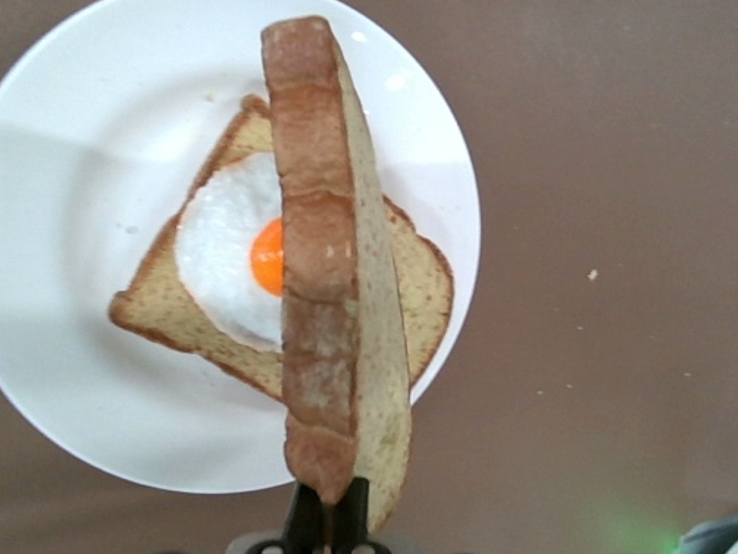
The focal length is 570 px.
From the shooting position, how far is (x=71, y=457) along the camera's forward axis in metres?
0.266

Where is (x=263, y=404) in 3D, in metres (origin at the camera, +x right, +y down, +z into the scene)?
(-0.052, 0.064, 0.281)

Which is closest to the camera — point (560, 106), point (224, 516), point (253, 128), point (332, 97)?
point (332, 97)

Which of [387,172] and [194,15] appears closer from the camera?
[194,15]

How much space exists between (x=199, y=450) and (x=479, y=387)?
0.179 metres

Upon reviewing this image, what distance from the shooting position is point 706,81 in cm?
38.3

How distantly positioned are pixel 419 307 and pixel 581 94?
0.173 metres

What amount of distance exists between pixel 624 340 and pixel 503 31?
230 millimetres

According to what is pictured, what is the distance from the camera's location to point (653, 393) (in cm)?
43.4

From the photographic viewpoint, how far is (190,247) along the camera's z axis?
0.241 metres

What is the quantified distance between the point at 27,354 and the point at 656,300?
39.3 centimetres

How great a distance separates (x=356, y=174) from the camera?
5.54 inches

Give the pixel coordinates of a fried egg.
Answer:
(244, 250)

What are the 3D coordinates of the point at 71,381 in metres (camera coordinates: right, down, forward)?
(-0.125, 0.044, 0.236)

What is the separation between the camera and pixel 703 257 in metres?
0.422

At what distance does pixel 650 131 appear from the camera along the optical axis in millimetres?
372

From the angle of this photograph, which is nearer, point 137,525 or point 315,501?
point 315,501

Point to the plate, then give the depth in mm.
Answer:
[61,141], 218 mm

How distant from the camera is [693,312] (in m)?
0.431
